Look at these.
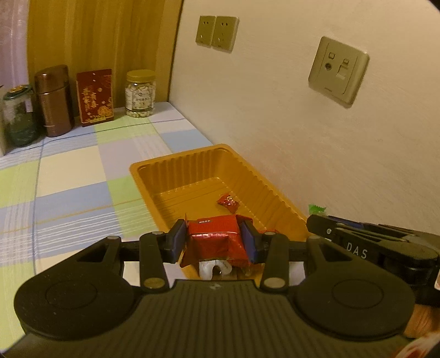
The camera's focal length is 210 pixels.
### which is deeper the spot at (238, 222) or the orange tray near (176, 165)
the orange tray near (176, 165)

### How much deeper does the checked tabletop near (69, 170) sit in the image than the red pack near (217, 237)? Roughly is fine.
244 mm

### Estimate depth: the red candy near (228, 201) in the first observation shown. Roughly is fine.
378 mm

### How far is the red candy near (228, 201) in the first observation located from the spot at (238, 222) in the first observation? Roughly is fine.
232 mm

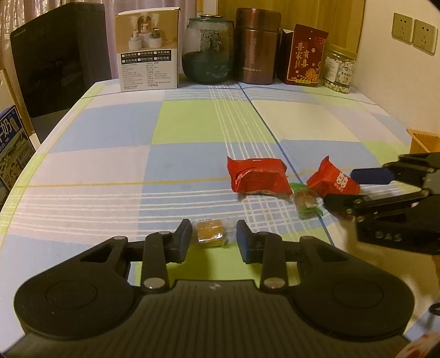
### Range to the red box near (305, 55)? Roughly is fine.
425 mm

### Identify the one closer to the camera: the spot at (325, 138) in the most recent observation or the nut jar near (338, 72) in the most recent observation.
the spot at (325, 138) in the most recent observation

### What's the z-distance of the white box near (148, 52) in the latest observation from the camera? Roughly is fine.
353 mm

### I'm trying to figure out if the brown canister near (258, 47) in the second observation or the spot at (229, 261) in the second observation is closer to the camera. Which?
the spot at (229, 261) in the second observation

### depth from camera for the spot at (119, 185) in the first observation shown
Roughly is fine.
380 mm

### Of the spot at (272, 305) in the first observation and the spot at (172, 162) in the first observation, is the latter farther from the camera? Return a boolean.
true

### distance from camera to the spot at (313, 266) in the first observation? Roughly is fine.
71 mm

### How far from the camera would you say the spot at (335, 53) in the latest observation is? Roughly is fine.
435 mm

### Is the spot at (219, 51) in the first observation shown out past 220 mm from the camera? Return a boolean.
true

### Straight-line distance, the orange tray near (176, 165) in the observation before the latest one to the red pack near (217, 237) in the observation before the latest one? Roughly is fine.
261 mm

